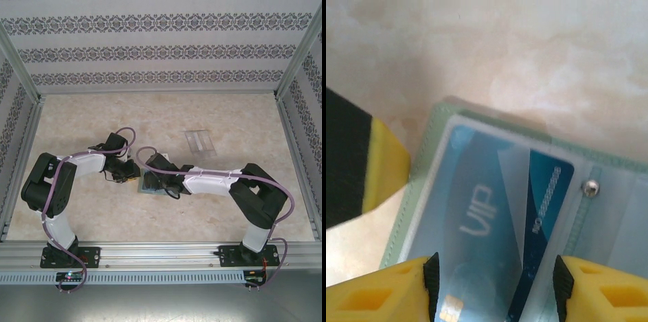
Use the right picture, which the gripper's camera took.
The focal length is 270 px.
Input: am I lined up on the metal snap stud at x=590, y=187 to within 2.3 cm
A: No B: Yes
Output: A
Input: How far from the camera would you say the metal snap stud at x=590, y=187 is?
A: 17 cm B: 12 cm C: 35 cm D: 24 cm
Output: B
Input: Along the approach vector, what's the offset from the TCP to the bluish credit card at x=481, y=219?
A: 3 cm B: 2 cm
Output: A
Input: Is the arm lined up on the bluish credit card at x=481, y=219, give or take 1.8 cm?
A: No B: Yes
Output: B
